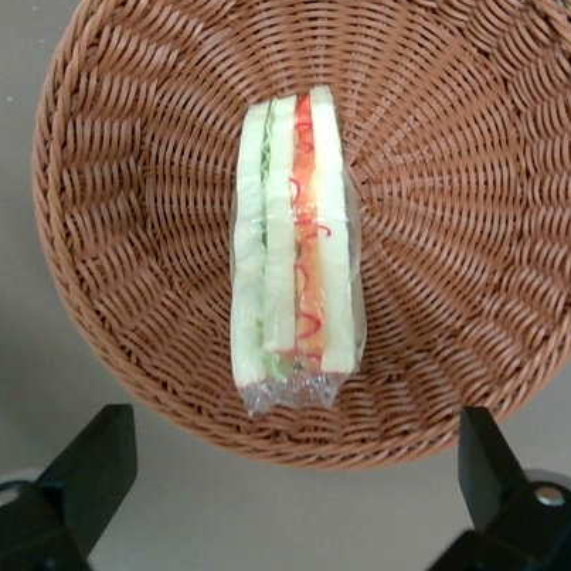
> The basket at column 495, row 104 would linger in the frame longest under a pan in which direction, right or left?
right
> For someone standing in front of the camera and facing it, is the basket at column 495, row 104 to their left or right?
left
